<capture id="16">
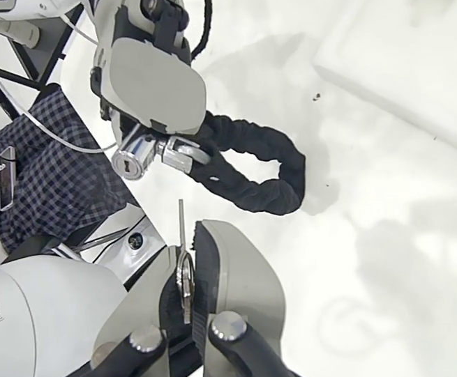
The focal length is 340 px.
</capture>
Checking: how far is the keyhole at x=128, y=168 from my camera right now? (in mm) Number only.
179

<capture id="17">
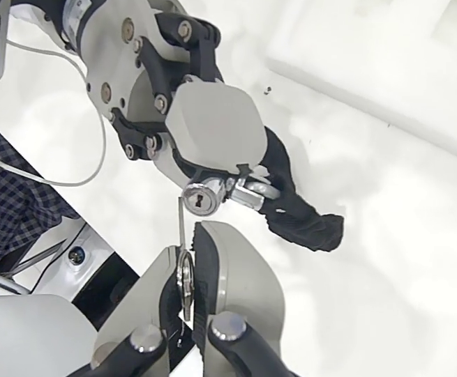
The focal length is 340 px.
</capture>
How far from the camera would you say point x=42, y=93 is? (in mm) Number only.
501

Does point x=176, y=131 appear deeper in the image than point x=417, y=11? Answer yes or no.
No

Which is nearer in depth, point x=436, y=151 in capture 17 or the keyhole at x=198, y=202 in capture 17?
keyhole at x=198, y=202 in capture 17

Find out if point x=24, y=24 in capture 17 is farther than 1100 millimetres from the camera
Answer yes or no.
No

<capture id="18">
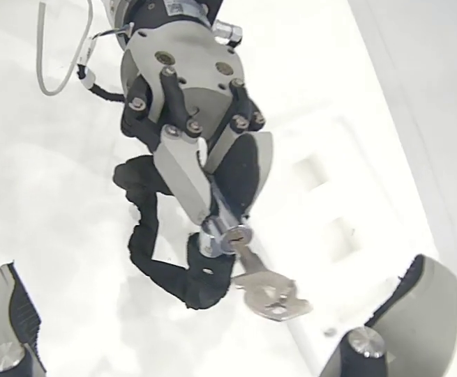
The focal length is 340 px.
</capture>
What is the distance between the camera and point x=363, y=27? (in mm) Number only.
1382

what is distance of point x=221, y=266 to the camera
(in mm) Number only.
195

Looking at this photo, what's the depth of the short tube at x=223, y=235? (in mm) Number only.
172

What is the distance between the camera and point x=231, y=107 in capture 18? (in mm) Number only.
213

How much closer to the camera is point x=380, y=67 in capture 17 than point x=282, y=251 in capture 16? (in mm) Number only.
76

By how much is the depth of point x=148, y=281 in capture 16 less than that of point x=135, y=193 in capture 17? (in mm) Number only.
356

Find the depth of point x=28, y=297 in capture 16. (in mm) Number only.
382

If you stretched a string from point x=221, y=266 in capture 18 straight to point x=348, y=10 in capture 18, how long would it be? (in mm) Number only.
515

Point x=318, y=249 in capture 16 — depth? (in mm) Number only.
407

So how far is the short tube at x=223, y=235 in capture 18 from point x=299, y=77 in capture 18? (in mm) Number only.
393

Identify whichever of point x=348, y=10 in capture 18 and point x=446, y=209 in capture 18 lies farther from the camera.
point x=446, y=209 in capture 18

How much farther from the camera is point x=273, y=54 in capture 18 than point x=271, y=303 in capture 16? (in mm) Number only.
416

